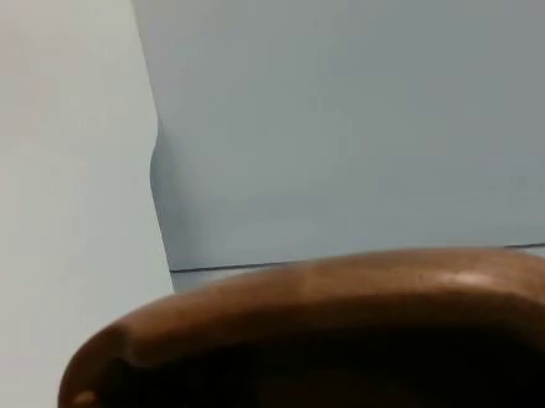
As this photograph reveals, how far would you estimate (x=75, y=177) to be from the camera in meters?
0.560

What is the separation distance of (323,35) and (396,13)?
5.7 cm

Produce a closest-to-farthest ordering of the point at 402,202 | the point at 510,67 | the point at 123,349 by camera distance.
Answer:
1. the point at 123,349
2. the point at 510,67
3. the point at 402,202

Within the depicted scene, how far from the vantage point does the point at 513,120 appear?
1.733 ft

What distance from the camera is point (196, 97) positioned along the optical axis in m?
0.627

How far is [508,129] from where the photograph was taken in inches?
20.90

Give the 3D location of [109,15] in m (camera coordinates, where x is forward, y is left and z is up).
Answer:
(0.613, 0.127, 0.148)

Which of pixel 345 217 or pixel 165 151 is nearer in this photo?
pixel 345 217

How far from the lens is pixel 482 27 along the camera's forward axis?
526mm

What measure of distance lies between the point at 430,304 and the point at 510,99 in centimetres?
46.2

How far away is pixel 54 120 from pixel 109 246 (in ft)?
0.332

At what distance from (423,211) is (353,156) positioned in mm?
68

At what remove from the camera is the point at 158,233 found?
0.631 meters

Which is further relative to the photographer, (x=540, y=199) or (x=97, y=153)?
(x=97, y=153)

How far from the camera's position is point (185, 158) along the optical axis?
2.113 feet

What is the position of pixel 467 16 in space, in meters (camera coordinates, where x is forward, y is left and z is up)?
(0.528, -0.135, 0.130)

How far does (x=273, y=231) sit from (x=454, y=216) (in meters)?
0.150

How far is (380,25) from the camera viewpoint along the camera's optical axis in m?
0.553

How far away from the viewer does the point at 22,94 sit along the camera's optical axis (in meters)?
0.528

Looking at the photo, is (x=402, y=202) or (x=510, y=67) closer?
(x=510, y=67)

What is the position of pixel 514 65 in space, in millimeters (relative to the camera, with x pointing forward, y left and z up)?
(522, -167, 96)

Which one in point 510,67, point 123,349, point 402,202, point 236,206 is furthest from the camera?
point 236,206
